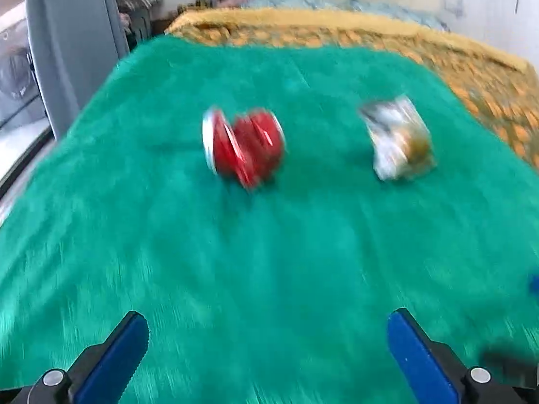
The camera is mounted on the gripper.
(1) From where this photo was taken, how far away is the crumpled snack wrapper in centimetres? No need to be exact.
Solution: around 25 centimetres
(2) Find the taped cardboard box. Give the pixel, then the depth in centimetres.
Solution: taped cardboard box not found
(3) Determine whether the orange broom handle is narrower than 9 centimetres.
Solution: no orange broom handle in view
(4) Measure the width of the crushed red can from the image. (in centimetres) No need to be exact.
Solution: around 6 centimetres
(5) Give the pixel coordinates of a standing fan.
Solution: no standing fan in view
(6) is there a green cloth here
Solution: yes
